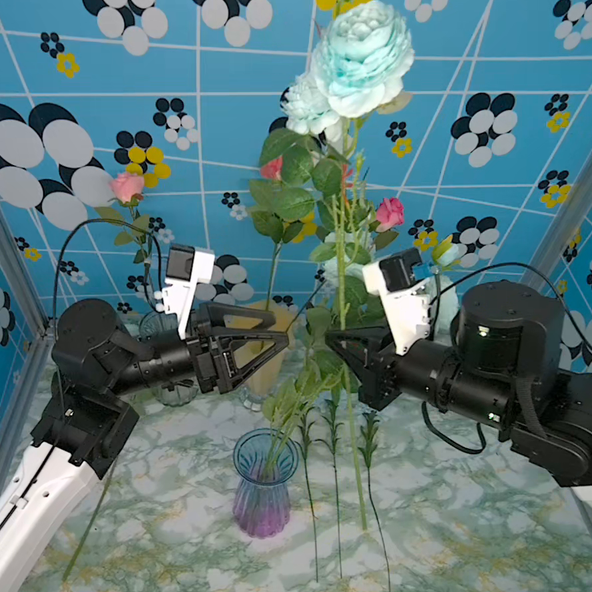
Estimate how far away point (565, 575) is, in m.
0.842
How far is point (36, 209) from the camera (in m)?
1.029
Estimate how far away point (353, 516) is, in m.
0.915
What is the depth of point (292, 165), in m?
0.481
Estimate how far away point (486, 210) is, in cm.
103.0
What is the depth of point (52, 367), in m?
1.147
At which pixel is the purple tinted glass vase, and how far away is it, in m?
(267, 459), 0.780 m
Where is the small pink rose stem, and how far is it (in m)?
(390, 212), 0.788 m
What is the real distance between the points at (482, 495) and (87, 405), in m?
0.784
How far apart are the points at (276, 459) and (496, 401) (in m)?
0.425
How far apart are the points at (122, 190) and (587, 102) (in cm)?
83.3
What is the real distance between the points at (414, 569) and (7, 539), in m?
0.692
